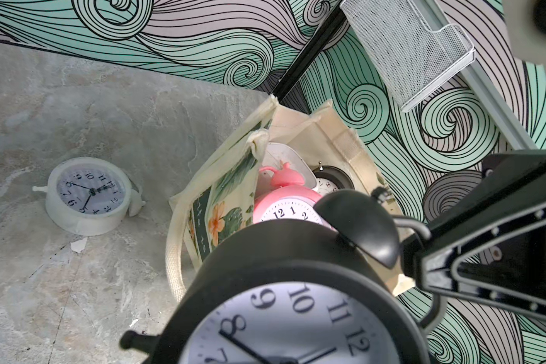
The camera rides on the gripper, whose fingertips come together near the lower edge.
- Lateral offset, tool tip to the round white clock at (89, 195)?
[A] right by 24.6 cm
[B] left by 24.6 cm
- [B]
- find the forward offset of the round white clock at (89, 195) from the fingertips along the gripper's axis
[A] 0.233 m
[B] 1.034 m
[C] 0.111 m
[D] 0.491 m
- [A]
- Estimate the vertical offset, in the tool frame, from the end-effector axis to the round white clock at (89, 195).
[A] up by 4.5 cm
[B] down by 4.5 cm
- [B]
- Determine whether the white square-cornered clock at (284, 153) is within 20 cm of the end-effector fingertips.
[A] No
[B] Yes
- [A]
